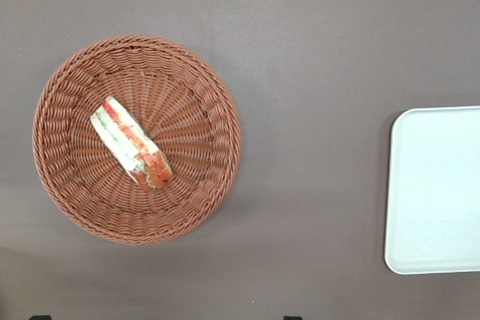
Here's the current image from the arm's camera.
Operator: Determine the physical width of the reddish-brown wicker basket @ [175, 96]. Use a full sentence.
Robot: The span of the reddish-brown wicker basket @ [175, 96] from edge to edge is 28.9 centimeters.
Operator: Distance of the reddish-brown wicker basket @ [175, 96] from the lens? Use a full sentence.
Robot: In this image, the depth of the reddish-brown wicker basket @ [175, 96] is roughly 57.4 centimeters.
